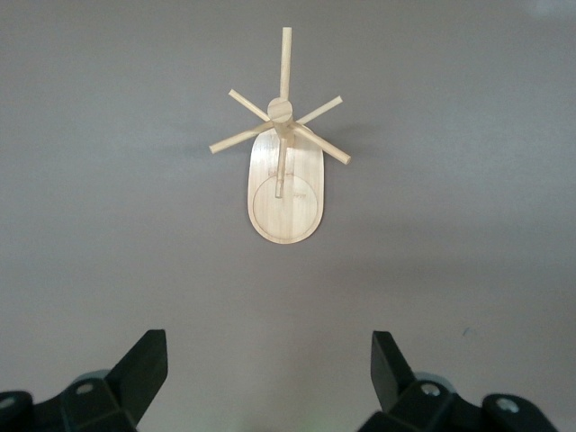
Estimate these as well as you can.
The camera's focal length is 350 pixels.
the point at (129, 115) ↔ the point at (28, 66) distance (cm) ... 20
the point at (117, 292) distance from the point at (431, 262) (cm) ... 61
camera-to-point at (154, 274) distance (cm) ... 67
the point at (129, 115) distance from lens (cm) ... 63
